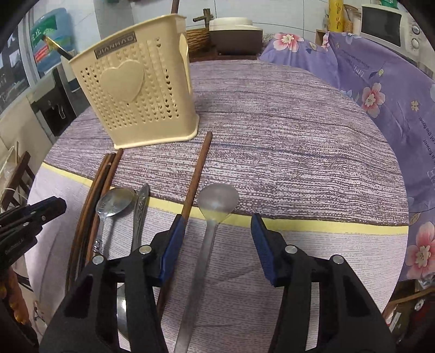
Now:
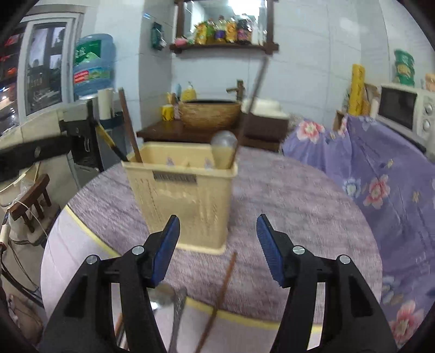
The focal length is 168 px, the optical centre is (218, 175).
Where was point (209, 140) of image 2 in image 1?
hidden
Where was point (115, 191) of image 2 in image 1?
[84, 127]
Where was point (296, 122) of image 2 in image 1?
[272, 37]
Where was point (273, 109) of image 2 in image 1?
[242, 24]
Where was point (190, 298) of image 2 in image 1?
[155, 196]
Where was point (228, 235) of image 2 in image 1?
[199, 120]
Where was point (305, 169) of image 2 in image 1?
[285, 67]
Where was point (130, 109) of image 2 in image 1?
hidden
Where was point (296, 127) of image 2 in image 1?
[271, 40]
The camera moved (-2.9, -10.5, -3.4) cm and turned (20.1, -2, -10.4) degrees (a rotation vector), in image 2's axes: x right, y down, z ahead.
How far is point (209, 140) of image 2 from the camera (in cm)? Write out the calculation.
In image 1: hidden, so can't triangulate
Depth by eye ≈ 80.5 cm
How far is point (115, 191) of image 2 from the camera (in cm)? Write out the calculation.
In image 1: (84, 127)
Lens distortion: too large to triangulate
Depth by eye ≈ 38.1 cm
